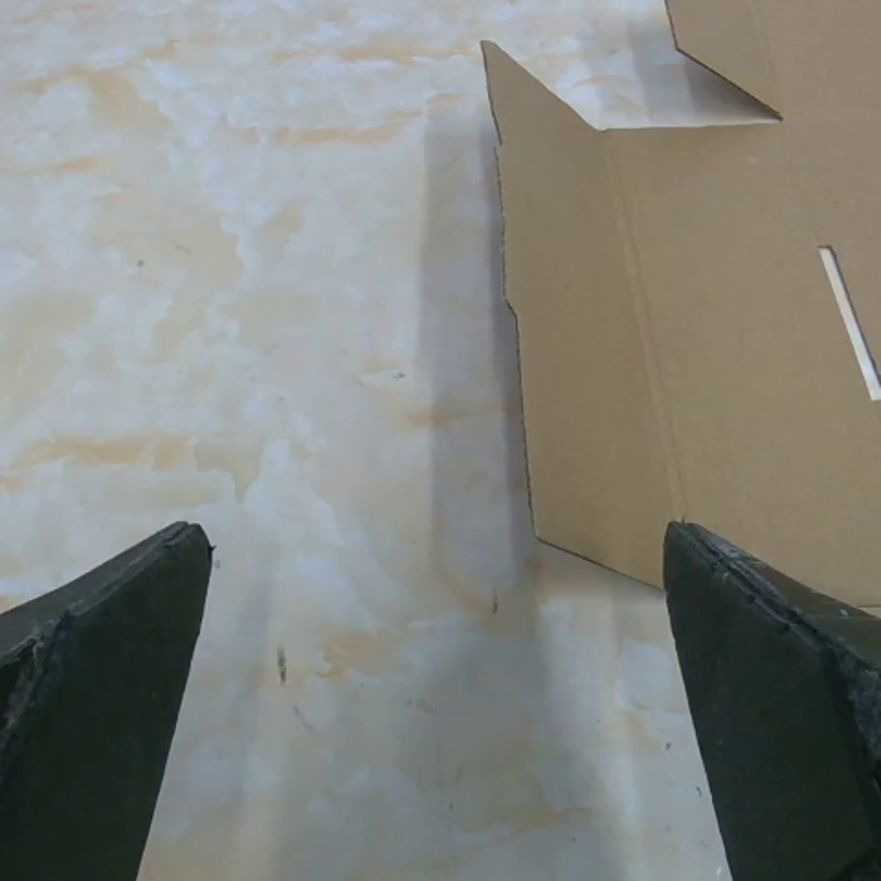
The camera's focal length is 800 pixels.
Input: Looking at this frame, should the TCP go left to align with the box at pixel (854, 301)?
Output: Nope.
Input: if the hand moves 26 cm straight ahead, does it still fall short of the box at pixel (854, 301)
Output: Nope.
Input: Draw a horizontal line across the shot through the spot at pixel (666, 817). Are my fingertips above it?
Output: Yep.
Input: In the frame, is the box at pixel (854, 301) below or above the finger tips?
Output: Above.
